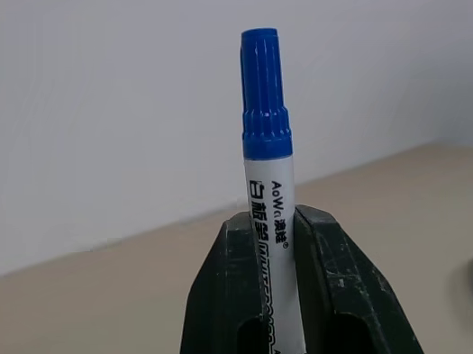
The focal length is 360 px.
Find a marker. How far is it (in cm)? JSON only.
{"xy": [268, 144], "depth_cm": 8.8}
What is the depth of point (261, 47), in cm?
8.6
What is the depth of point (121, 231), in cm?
54.4
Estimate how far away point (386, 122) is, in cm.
78.0
